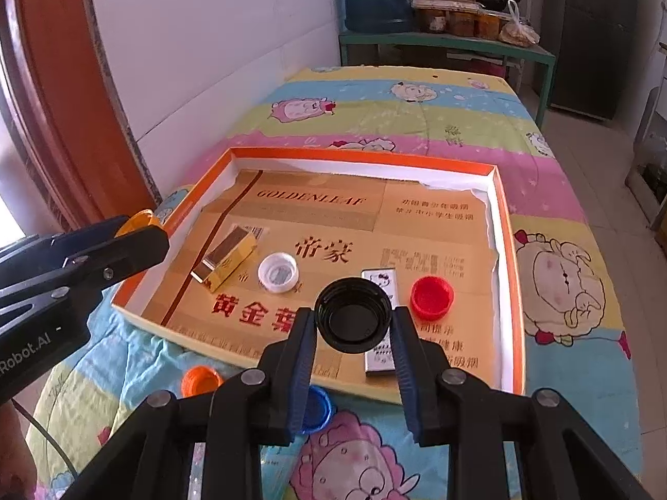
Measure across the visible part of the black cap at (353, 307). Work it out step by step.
True span ≈ 3.2 cm
Edge pixels: (353, 277), (353, 354)
Apparent span = 354 - 277 = 77 px
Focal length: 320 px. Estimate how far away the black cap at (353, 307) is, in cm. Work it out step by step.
Distance from the camera = focal length * true span / apparent span = 320 * 3.2 / 77 = 13.3 cm
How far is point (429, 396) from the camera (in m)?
0.073
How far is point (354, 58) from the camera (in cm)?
120.1
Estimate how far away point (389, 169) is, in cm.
32.3
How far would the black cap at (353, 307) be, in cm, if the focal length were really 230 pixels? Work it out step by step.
Distance from the camera = focal length * true span / apparent span = 230 * 3.2 / 77 = 9.6 cm
